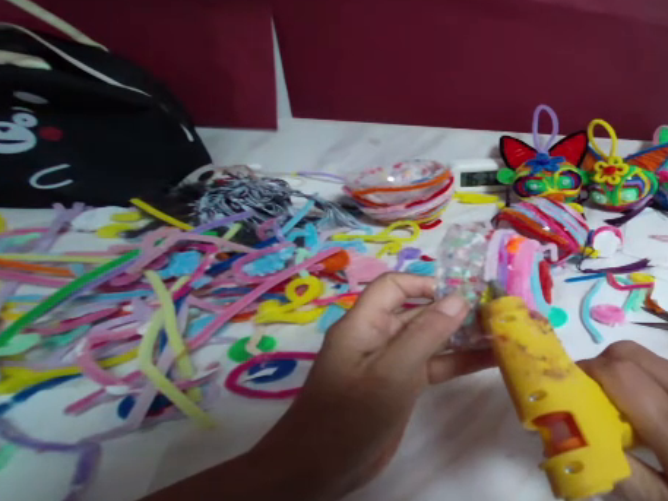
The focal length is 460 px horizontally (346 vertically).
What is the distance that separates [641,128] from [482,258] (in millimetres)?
501

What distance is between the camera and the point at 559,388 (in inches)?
6.43

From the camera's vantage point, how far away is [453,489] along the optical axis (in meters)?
0.246

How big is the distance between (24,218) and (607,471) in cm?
58.1

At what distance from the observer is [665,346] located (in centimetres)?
29.5

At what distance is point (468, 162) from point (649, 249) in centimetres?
27.5

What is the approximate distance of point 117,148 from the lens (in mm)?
593

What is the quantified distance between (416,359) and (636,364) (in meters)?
0.095

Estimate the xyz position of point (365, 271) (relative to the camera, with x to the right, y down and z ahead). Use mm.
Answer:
(26, 23, 419)

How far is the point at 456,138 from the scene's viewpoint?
57.9 centimetres

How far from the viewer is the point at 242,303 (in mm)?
393

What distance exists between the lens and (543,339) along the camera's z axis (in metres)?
0.183

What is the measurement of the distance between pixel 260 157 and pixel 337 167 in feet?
0.309

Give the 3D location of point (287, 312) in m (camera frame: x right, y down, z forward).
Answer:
(-0.028, 0.059, 0.383)

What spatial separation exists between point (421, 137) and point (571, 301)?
0.358 m

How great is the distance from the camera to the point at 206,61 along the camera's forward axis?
66.3cm

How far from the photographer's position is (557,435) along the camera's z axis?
0.157 meters

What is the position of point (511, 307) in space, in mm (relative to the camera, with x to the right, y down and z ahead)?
(75, 36, 199)
